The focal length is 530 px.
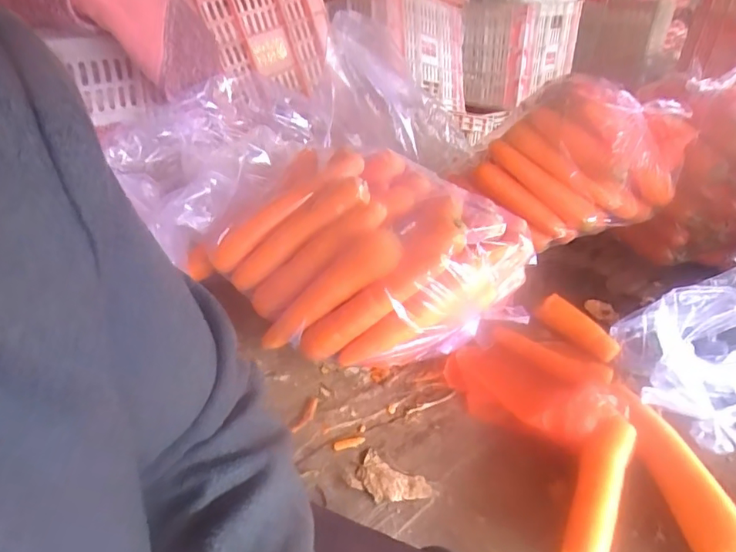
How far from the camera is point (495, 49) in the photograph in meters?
1.583

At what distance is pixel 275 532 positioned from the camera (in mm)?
285

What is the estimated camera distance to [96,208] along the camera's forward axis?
193 millimetres

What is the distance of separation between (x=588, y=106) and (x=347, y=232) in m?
0.410

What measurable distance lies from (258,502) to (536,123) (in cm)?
70.6

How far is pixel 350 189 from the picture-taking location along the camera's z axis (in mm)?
650

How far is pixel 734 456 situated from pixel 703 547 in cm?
17.4

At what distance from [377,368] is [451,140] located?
532 millimetres

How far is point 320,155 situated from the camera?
0.727 m

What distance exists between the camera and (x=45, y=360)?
0.576ft

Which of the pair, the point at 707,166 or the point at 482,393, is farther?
the point at 707,166

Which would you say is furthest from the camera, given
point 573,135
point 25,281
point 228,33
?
point 228,33

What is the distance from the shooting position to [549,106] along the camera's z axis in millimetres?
796

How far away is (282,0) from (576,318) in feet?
2.619

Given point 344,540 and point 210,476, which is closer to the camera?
point 210,476

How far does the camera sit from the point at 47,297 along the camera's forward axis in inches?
6.75

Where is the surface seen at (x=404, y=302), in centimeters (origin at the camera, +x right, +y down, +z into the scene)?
(4.1, 2.9, 59.2)

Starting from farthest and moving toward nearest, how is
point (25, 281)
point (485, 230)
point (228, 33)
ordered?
point (228, 33) → point (485, 230) → point (25, 281)

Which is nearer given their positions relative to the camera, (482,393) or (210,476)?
(210,476)

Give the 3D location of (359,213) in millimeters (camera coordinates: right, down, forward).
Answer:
(-10, -77, 643)

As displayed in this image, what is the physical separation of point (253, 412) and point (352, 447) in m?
0.301

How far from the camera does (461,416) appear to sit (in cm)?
63.8

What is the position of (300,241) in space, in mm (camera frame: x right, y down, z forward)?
(-85, -44, 673)
